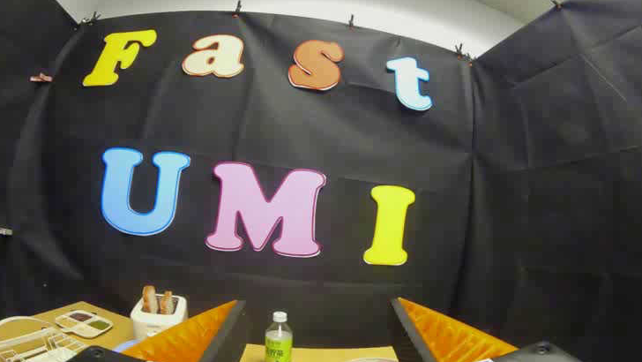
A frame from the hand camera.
Measured from the camera, the farther of the bottle at pixel x=279, y=344 and the point at x=282, y=17 is the point at x=282, y=17.
From where the picture was taken, the toaster at pixel x=158, y=322 is about 47.3 centimetres away.
From the lens, the point at x=486, y=225 is about 91.1 centimetres away.
The distance of the toaster at pixel x=158, y=322 from the bottle at pixel x=279, y=344 is about 26.8 centimetres.
